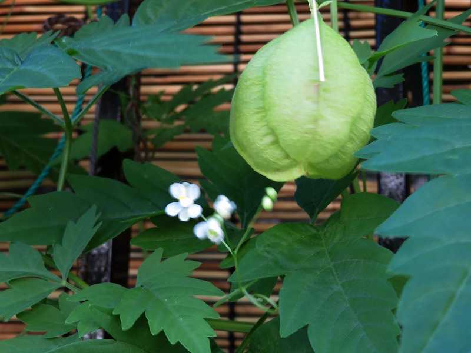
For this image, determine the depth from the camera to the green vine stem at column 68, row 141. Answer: Around 22.9 centimeters
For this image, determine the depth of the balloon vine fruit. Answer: Around 16.3 centimeters
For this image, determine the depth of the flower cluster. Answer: Around 19.5 centimeters
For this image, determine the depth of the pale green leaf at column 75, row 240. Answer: Around 20.3 centimeters
